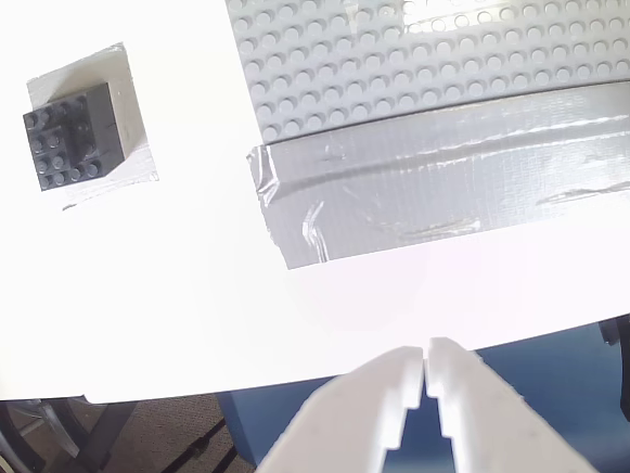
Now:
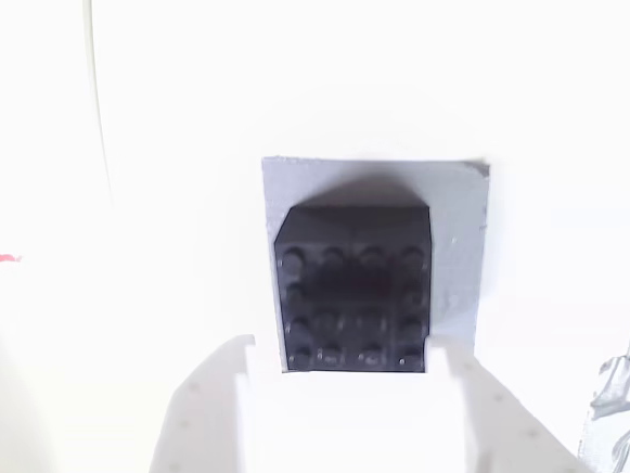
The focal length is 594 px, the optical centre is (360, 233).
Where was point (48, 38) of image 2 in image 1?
out of view
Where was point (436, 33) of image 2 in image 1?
out of view
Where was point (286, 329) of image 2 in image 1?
[37, 166]
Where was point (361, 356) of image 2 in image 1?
[63, 163]
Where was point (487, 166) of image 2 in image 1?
[123, 44]
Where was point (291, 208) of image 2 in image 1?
[43, 104]
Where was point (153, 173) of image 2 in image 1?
out of view
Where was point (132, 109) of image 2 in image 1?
out of view
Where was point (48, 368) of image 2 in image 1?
out of view
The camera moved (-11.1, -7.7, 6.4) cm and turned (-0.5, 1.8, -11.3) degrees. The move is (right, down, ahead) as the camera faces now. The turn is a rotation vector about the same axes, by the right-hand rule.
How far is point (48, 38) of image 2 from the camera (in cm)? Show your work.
Match in image 1: out of view, so can't triangulate
Depth by eye ≈ 12.9 cm
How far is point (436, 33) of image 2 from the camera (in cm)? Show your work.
Match in image 1: out of view, so can't triangulate
Depth by eye ≈ 12.1 cm
